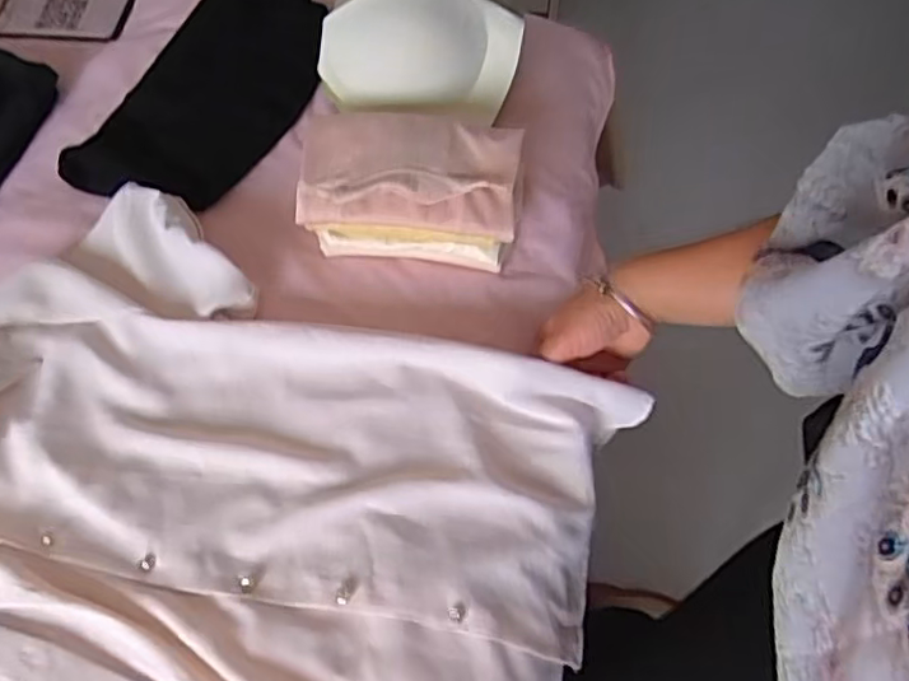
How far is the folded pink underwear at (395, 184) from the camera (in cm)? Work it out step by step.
Opposite edges: (300, 166), (518, 184)
Actual span ~ 19.1 cm
Apparent span = sqrt((518 - 300)**2 + (184 - 166)**2) = 219 px
Focal length ~ 750 px
Depth = focal length * actual span / apparent span = 750 * 19.1 / 219 = 65.4 cm
